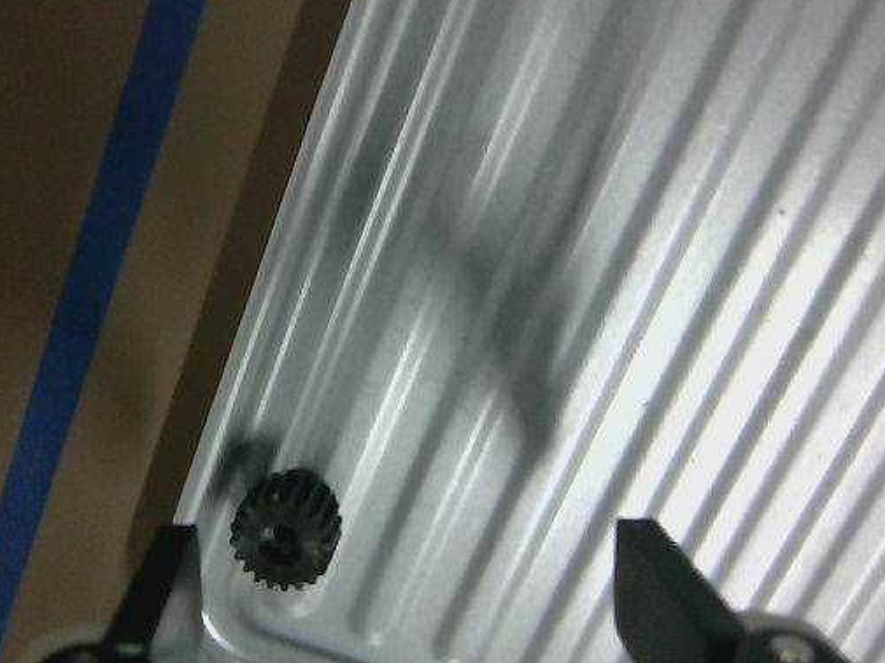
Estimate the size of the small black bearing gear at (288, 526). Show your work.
Actual size ≈ 2.3 cm
Opposite edges: (261, 581), (314, 474)
Size in the image = √((314 - 261)² + (581 - 474)²) = 119 px
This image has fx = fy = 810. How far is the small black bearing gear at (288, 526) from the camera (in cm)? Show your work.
Distance from the camera = focal length · actual size / size in the image = 810 · 2.3 / 119 = 15.7 cm
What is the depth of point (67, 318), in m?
0.166
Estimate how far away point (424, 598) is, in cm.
17.8
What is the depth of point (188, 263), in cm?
16.1
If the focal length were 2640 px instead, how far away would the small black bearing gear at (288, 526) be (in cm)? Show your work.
Distance from the camera = focal length · actual size / size in the image = 2640 · 2.3 / 119 = 51.0 cm
